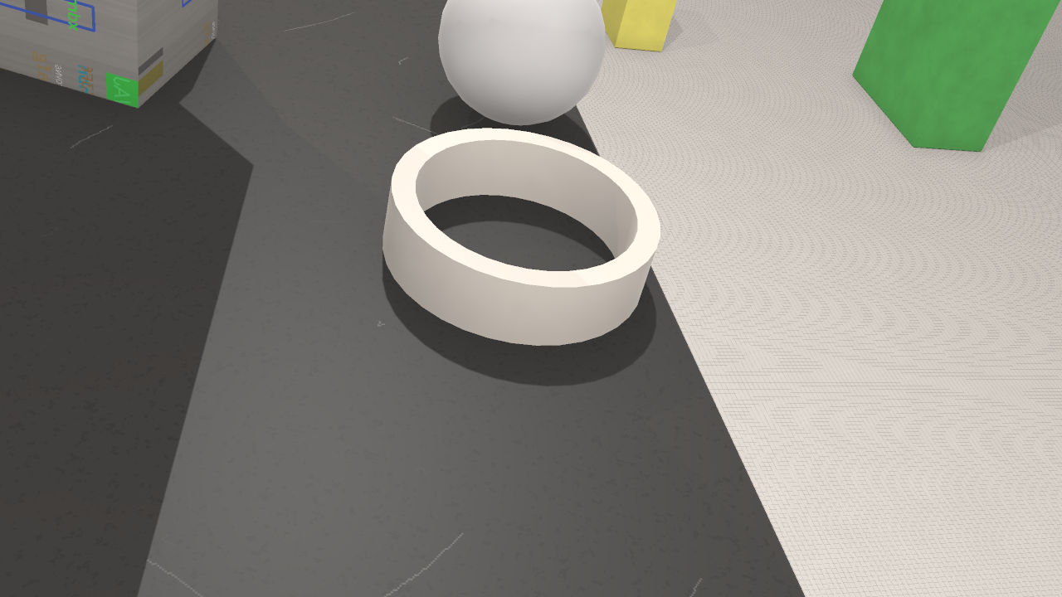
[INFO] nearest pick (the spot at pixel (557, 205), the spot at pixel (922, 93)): The spot at pixel (557, 205).
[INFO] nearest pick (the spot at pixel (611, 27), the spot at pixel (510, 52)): The spot at pixel (510, 52).
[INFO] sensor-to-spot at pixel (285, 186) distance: 39.8 cm.
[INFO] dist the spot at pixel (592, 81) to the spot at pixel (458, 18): 5.9 cm.
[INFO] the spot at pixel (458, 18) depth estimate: 42.7 cm.
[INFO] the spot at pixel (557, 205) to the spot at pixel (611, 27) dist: 238.1 cm.
